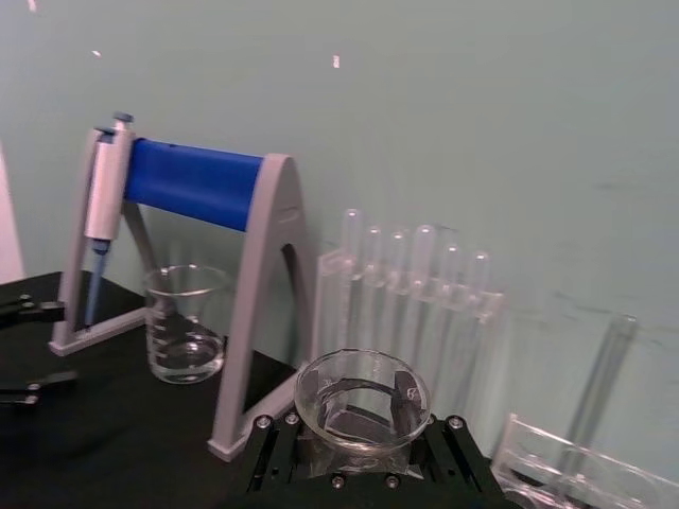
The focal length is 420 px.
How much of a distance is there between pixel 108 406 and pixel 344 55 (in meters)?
0.43

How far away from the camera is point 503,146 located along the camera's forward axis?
1.100 ft

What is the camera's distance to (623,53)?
0.918 ft

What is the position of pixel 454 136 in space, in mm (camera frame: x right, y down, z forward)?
(100, -101, 355)

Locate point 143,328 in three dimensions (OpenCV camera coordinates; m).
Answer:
(-0.273, 0.104, 0.587)

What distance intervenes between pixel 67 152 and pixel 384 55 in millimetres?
622

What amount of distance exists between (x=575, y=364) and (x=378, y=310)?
0.18 metres

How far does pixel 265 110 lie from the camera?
0.46 metres

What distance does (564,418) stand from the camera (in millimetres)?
360

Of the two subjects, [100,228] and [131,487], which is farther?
[100,228]

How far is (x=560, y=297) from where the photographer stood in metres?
0.34

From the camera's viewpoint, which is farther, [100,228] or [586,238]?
[100,228]

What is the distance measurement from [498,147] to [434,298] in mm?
133

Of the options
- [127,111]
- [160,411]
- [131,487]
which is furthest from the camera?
[127,111]

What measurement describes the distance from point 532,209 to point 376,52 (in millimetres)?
195

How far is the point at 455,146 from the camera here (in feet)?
1.17

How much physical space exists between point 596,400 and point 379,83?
33.0 centimetres

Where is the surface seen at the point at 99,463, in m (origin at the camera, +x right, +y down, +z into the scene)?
(-0.210, 0.185, 0.366)

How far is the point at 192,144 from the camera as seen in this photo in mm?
541

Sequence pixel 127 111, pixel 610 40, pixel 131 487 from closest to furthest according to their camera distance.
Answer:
pixel 610 40 < pixel 131 487 < pixel 127 111

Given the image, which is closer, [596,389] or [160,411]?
[596,389]

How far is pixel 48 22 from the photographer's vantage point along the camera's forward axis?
0.66 metres

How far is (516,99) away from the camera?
0.32 m
